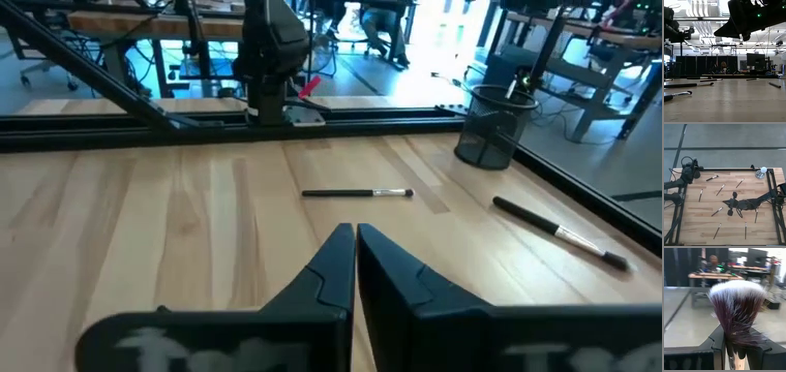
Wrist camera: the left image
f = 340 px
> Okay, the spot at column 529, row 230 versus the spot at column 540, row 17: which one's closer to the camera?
the spot at column 529, row 230
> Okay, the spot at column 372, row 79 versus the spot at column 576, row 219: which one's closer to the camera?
the spot at column 576, row 219
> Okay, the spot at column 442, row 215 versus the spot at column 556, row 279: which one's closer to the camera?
the spot at column 556, row 279
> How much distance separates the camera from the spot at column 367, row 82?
343.0 centimetres
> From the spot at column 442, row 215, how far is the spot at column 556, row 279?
12.0 centimetres
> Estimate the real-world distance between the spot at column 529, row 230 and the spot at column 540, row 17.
347.6 centimetres
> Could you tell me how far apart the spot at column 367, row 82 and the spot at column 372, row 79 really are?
16.1 centimetres
